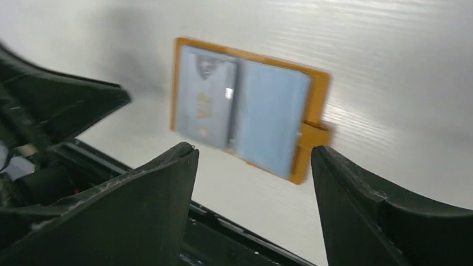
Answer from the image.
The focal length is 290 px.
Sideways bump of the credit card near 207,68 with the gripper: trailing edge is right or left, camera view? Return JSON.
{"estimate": "right"}
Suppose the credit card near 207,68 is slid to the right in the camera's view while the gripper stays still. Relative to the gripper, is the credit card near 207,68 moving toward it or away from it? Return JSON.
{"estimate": "toward it"}
